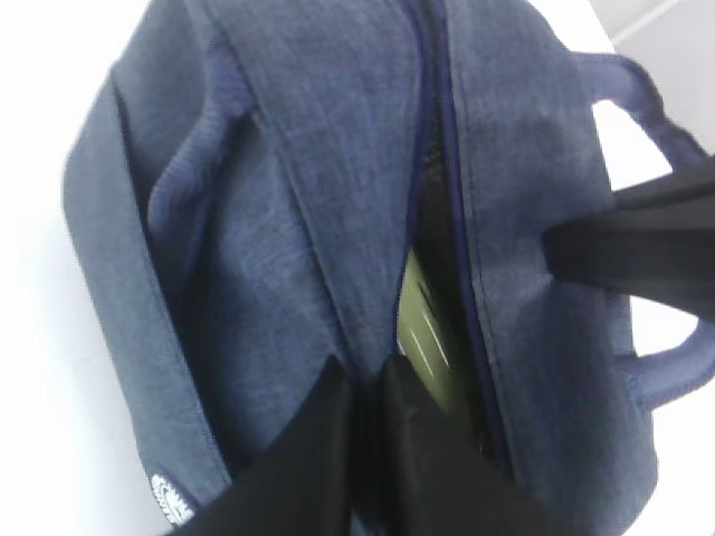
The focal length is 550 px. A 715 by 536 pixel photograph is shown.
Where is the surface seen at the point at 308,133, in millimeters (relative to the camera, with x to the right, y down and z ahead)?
(-9, -22, 106)

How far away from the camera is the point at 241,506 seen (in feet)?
0.219

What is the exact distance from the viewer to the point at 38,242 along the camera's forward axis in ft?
0.854

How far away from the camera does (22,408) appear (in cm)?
23.7

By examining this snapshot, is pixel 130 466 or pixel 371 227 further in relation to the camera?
pixel 130 466

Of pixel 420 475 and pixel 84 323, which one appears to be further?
pixel 84 323

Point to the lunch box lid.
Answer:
[425,336]

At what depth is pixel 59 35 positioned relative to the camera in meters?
0.299

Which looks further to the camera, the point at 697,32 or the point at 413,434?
the point at 697,32

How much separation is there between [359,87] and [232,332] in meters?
0.062

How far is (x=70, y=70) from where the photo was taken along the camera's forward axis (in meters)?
0.297

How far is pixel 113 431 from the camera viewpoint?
252 millimetres

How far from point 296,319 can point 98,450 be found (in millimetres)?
187

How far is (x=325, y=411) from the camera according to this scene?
0.091 m

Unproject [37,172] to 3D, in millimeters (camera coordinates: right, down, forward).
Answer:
(-156, -38, 271)

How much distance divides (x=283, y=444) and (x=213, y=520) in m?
0.020

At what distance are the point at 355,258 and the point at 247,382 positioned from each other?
43 millimetres

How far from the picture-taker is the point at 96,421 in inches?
9.84
